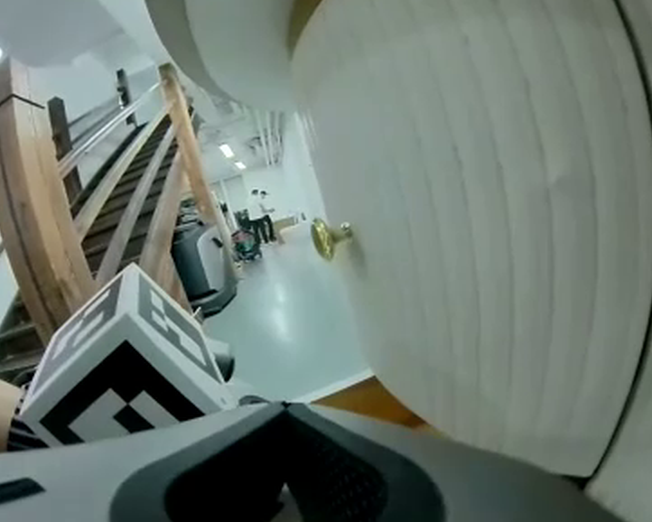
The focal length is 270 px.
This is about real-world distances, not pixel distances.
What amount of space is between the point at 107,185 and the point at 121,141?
3865 millimetres

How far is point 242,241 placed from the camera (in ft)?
12.467

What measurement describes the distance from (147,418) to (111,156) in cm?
447.4

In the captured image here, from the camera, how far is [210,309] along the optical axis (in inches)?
76.21

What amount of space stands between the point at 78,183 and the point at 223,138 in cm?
243.1

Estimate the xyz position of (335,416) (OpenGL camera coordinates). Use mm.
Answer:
(4, -57, -92)

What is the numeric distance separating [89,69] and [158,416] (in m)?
5.629

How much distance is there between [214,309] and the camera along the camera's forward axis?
195.1 cm

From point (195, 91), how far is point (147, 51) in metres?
1.208

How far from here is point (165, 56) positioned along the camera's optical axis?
6.614 ft

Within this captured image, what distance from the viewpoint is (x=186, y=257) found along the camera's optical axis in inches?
72.10

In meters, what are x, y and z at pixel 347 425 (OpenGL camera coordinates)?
(0.008, -0.056, -0.085)

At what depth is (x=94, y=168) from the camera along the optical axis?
2656 millimetres

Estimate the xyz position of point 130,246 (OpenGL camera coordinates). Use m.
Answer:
(-1.131, 0.096, -1.357)

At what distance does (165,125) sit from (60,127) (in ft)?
4.848

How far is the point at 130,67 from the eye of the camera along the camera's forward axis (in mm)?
4196

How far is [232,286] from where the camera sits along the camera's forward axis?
2329 mm

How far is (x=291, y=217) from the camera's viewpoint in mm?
5143
